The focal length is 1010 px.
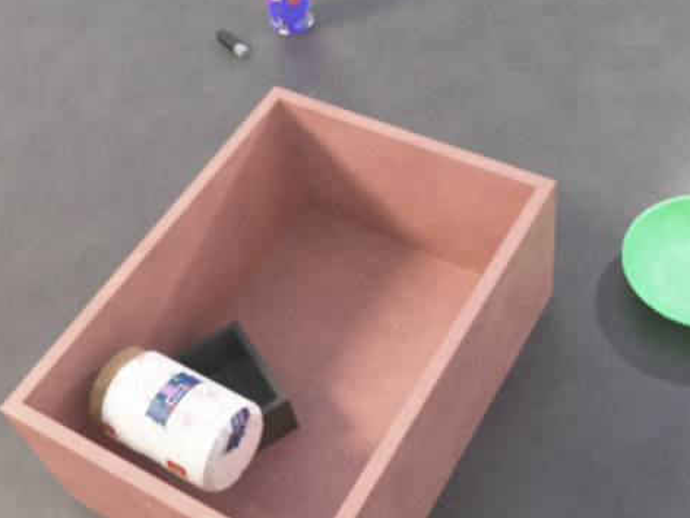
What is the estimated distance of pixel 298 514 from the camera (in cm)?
90.9

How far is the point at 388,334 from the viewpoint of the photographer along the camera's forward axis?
100.9 centimetres

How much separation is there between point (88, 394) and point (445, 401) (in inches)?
12.36

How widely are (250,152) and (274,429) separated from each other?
0.867ft

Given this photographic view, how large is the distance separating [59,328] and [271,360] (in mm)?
237

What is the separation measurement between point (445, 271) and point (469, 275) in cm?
2.6

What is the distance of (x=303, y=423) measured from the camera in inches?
37.90

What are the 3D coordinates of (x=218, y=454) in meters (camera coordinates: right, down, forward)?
(-0.101, 0.156, 0.820)

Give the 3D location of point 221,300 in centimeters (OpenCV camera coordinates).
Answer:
(-12.5, 4.2, 103.6)

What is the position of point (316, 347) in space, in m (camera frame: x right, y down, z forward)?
(-0.028, 0.088, 1.012)

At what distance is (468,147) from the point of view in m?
1.148

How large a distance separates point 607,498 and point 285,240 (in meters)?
0.429

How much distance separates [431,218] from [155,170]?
366 millimetres

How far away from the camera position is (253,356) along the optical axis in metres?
0.950

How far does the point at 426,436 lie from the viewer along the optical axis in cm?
80.7

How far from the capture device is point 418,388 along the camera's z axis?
777 mm

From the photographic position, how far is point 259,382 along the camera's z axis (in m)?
0.993

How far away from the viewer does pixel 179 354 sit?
963mm
